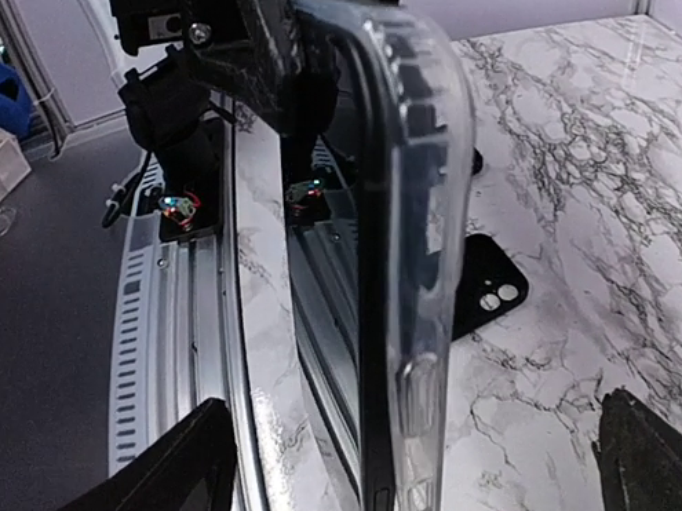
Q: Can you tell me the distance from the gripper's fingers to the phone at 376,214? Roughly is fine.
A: Looks like 0.06 metres.
